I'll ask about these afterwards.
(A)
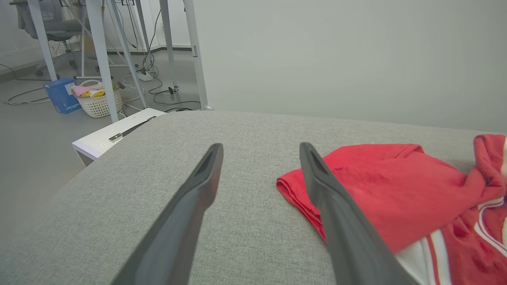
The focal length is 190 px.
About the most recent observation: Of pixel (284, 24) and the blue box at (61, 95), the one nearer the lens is pixel (284, 24).
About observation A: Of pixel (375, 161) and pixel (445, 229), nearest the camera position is pixel (445, 229).
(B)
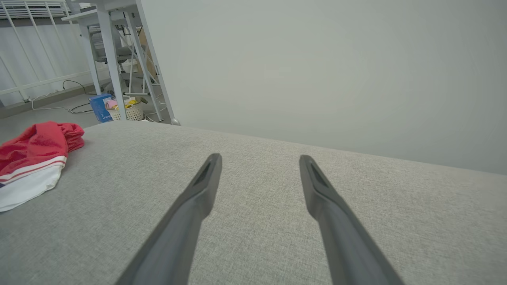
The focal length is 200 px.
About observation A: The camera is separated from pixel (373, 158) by 251 mm.
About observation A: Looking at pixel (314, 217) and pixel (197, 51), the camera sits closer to pixel (314, 217).
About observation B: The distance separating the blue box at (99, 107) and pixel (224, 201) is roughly 1795 mm.
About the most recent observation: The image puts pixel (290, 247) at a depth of 173 mm.
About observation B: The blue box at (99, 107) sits 1525 mm from the camera.
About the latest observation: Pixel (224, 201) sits 225 mm from the camera.
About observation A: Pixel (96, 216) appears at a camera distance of 219 mm.
